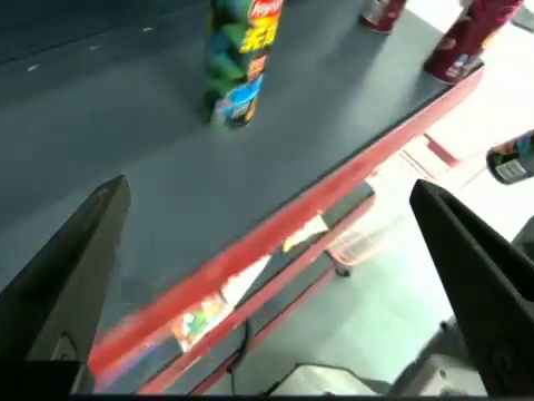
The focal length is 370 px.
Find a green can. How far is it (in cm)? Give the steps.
Location: (240, 61)
Edge pixels: (206, 58), (264, 65)
Size in the image = √((264 - 206)² + (65 - 58)²) = 58 px
True size ≈ 6.3 cm
Depth = focal length × true size / size in the image = 370 × 6.3 / 58 = 40.2 cm
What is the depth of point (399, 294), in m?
1.43
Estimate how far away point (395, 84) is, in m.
0.57
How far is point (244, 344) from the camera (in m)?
1.12
